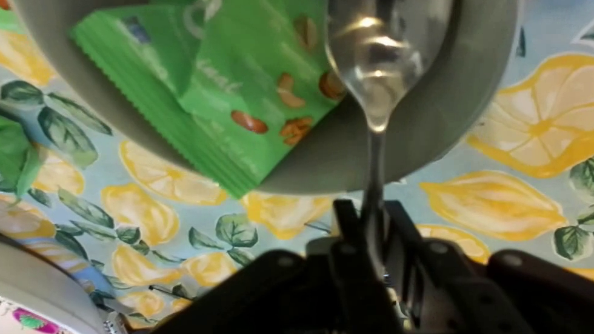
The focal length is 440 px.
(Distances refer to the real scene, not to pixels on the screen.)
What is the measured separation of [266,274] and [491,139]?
0.530ft

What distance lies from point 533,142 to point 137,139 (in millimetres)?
186

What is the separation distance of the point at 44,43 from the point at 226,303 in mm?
110

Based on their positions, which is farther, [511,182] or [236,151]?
[511,182]

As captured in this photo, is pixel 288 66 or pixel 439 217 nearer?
pixel 288 66

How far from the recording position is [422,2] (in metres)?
0.127

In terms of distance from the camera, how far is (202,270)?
1.435ft

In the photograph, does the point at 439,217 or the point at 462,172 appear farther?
the point at 439,217

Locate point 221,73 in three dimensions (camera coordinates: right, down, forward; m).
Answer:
(-0.027, -0.033, 0.156)

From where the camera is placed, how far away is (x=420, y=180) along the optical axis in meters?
0.262

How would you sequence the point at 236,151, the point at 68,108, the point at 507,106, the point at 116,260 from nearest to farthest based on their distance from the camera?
the point at 236,151 < the point at 507,106 < the point at 68,108 < the point at 116,260

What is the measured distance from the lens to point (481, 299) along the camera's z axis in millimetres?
96

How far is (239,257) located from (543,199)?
24.6 cm

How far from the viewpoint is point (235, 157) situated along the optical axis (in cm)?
17.8

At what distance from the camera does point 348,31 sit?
13.3 cm

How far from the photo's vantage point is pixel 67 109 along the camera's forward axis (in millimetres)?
280

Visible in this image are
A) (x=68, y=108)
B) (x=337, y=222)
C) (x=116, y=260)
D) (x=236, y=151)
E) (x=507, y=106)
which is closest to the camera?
(x=337, y=222)

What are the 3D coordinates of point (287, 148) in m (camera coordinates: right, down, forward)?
(-0.004, -0.007, 0.174)

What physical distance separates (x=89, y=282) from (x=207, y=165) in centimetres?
40.9

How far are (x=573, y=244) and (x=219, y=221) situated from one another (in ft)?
0.808

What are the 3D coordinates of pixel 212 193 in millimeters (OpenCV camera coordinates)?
(-62, 20, 322)

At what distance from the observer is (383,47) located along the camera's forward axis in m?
0.131

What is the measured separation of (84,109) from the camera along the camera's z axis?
0.277 meters
